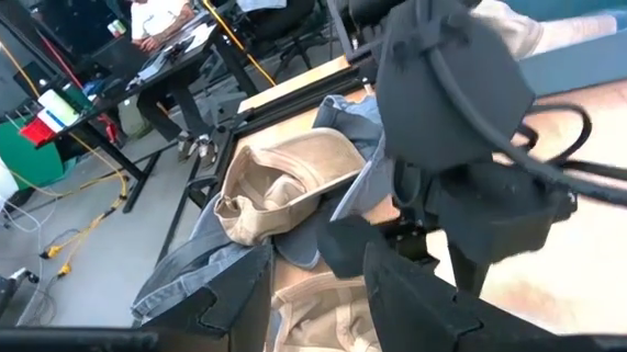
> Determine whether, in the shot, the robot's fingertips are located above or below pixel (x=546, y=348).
above
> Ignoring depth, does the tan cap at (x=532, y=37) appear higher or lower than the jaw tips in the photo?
higher
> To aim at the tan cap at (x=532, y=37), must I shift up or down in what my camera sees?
up
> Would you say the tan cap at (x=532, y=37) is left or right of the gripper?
right
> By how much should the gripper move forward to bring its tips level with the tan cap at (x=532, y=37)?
roughly 34cm
